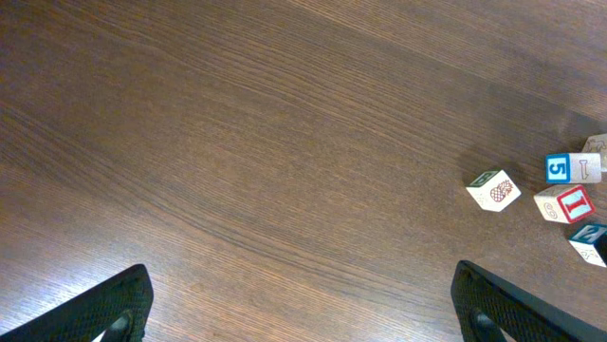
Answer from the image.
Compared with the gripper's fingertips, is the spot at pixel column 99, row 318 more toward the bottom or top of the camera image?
bottom
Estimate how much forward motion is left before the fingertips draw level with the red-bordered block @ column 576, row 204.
18.6 centimetres
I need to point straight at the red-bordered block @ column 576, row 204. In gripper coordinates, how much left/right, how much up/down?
26.9 centimetres to the right; 9.0 centimetres down
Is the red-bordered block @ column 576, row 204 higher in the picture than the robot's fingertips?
yes
